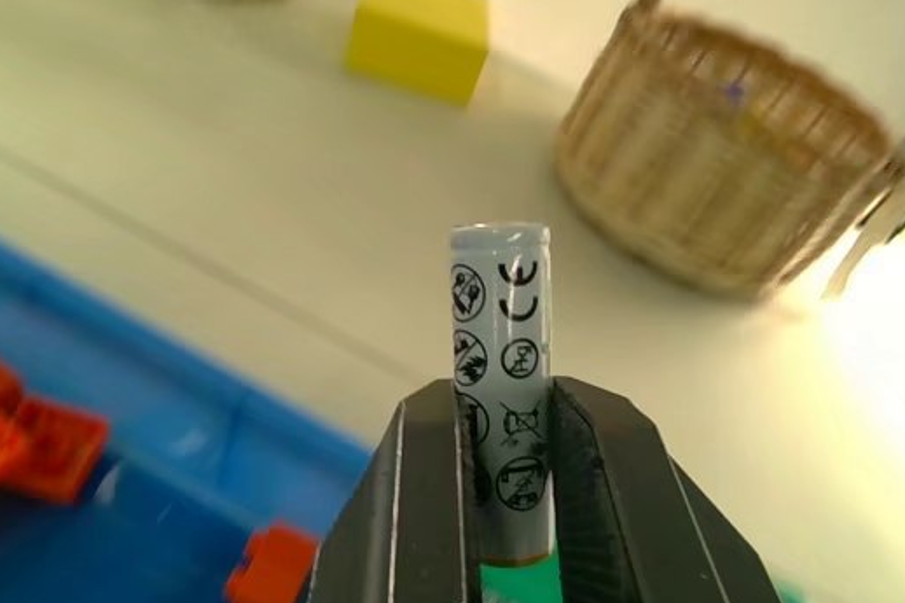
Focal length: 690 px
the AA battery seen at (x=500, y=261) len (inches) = 2
